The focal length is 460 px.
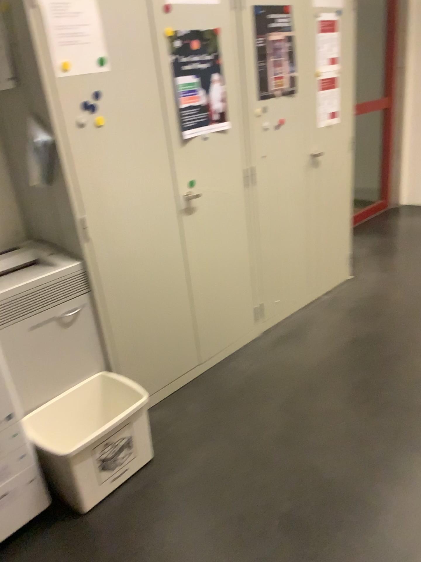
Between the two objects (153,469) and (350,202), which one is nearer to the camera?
(153,469)

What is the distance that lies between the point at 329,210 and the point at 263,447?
1707mm

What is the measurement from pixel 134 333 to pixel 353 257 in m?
2.20

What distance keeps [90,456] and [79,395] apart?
34 cm

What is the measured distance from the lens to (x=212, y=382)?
2.38m

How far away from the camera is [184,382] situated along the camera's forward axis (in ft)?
7.80

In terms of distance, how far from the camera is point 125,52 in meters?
1.77

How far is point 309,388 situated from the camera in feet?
7.36

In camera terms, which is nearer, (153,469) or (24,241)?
(153,469)

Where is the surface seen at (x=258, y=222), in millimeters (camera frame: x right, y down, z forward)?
(273, -295, 2574)

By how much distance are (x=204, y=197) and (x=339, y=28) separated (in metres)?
1.44

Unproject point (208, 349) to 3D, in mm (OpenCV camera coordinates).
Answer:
(-6, 397, 2482)

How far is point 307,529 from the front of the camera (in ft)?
5.10

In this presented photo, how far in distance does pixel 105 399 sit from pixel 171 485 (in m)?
0.46

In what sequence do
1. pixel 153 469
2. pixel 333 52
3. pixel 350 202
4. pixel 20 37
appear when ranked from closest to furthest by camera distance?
pixel 20 37 < pixel 153 469 < pixel 333 52 < pixel 350 202

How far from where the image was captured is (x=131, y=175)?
6.28 feet

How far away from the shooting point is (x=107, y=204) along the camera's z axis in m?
1.86

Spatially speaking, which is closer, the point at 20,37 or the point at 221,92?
the point at 20,37

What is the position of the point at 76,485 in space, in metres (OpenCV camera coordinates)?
(-0.48, 0.75, 1.66)

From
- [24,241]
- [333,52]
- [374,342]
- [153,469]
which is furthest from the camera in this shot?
[333,52]

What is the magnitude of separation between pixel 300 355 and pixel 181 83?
150 centimetres

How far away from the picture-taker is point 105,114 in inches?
69.5

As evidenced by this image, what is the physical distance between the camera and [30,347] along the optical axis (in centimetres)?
177
